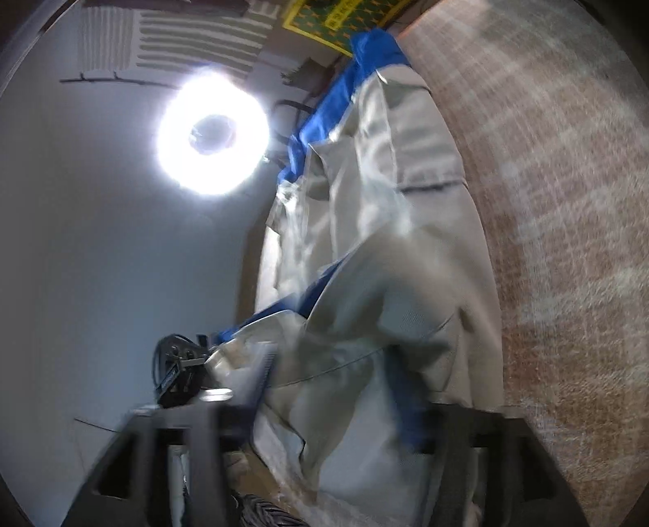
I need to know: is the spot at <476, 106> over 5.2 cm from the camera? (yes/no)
yes
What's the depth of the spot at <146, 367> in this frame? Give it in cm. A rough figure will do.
About 183 cm.
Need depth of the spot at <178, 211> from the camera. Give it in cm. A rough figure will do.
218 cm from the camera.
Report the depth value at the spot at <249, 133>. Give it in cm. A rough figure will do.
It's roughly 59 cm from the lens.
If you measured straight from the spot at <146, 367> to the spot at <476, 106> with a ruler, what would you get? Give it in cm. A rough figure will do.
approx 273 cm
